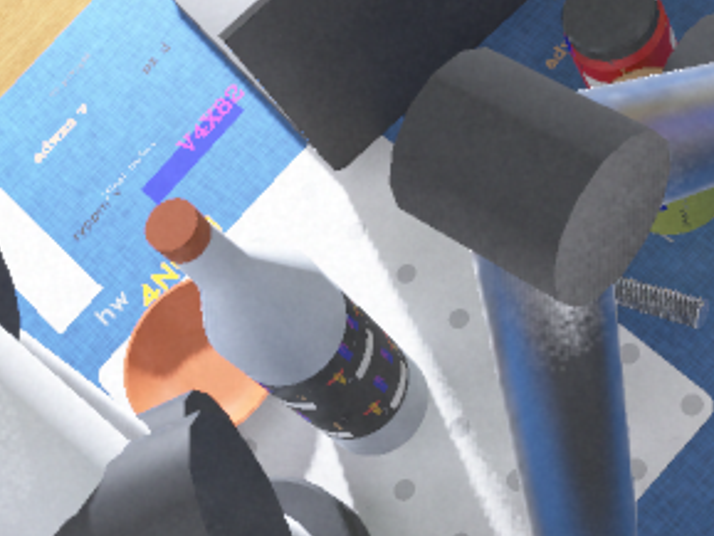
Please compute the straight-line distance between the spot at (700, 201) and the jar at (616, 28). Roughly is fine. about 124 mm
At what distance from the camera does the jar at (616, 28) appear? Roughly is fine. about 978 mm
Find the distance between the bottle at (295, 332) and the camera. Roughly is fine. about 887 mm
